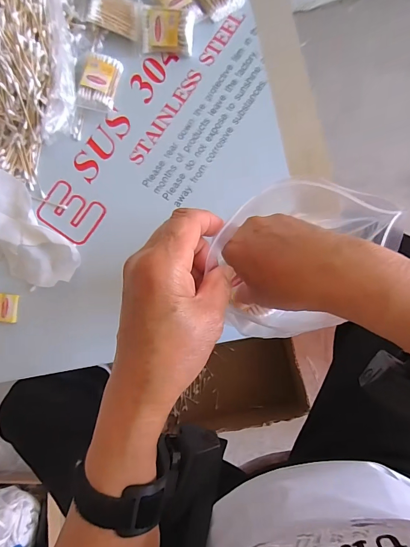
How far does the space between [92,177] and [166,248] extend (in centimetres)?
37.5

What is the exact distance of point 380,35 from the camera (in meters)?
1.001

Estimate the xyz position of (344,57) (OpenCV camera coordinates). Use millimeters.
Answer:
(379, -582, 985)

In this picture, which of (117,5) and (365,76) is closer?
(117,5)

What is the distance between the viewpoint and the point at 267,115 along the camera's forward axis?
0.512 meters

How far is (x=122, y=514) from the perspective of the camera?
194mm

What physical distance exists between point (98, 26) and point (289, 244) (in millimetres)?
506

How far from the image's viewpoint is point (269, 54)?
526 mm

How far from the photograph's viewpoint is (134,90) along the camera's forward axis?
1.747ft

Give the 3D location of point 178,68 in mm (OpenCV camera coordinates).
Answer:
(-40, -305, 535)

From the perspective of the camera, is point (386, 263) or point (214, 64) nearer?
point (386, 263)

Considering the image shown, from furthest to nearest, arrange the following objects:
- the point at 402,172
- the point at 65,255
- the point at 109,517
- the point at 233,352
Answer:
the point at 402,172, the point at 233,352, the point at 65,255, the point at 109,517

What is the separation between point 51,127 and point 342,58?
857 mm

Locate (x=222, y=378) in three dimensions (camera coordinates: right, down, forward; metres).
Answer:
(0.044, 0.277, 0.864)

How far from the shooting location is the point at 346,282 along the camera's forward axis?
0.202m

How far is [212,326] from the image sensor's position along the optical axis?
7.98 inches

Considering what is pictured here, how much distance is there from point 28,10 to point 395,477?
0.707m

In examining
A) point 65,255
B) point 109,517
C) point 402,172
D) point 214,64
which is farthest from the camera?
point 402,172

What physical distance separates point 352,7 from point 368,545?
4.102 ft

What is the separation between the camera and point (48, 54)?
49.2 cm

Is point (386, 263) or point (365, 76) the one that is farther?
point (365, 76)

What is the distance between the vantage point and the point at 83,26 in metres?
0.529

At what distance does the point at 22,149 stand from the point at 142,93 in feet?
0.647
